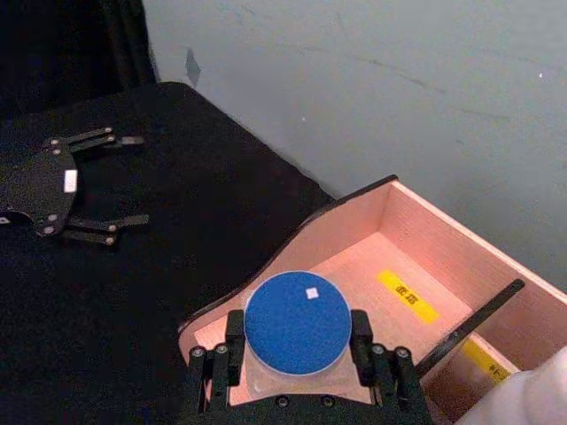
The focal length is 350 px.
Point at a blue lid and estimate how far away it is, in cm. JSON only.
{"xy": [298, 314], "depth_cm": 15.1}
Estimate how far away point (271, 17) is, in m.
0.425
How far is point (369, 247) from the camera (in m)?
0.288
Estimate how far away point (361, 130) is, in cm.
38.4
